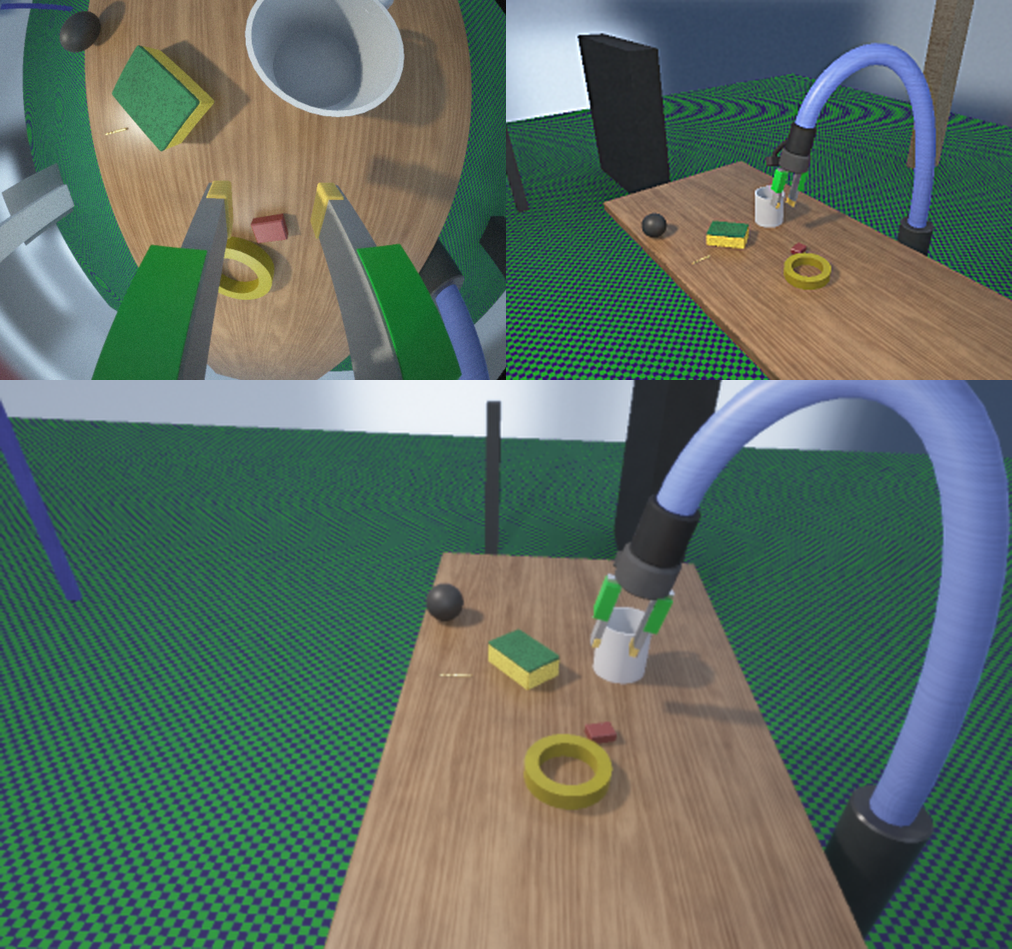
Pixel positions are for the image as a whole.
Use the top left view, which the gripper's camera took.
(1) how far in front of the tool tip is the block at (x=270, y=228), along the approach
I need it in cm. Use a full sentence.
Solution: Only counting the approach direction, the block at (x=270, y=228) is forward of the fingertip plane by 7.6 centimeters.
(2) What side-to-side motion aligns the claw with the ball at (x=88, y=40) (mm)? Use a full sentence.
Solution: Measured sideways from the fingers, the position of the ball at (x=88, y=40) is 241 millimeters to the left.
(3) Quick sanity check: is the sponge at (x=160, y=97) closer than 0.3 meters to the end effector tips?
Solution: Yes.
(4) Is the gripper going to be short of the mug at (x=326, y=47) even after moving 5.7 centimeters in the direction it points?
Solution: Yes.
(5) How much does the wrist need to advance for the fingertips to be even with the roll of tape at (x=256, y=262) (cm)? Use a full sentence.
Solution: The axial distance from the jaws to the roll of tape at (x=256, y=262) is 6.6 centimeters.
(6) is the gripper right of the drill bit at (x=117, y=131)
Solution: Yes.
